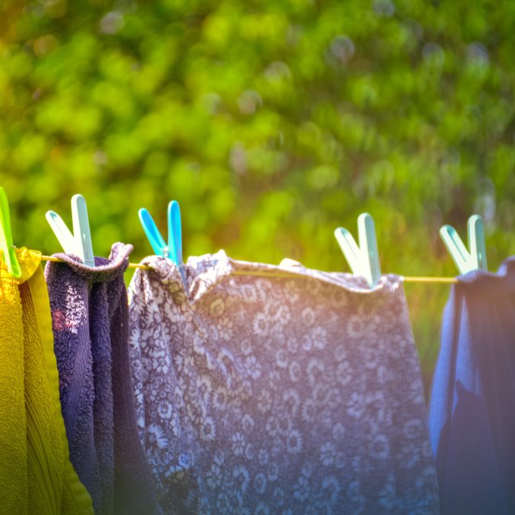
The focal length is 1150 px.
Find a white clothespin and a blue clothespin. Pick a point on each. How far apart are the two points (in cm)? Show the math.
White clothespin: pixel (364, 252), depth: about 112.8 cm
Blue clothespin: pixel (173, 236), depth: about 102.5 cm
Difference across the image: about 18.9 cm
Depth difference = 112.8 - 102.5 = 10.3 cm
Total distance = sqrt(difference across the image^2 + depth difference^2) = sqrt(18.9^2 + 10.3^2) = 21.5 cm
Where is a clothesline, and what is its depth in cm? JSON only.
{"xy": [275, 271], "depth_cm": 107.6}
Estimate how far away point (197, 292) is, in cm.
102.6
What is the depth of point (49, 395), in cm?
90.5
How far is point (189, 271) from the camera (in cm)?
103.5
